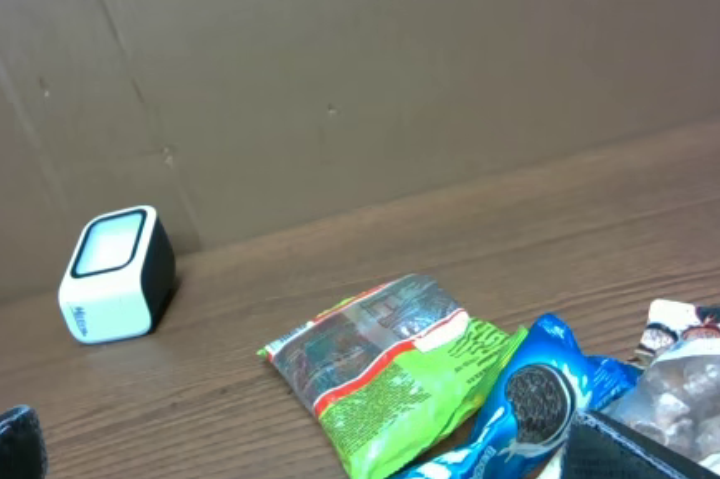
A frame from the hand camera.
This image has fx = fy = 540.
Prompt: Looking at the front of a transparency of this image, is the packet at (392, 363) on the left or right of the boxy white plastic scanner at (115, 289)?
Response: right

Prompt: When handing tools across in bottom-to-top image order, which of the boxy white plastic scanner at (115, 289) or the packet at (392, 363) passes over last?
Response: the boxy white plastic scanner

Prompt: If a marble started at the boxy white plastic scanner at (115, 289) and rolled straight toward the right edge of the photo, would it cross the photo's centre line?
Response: yes

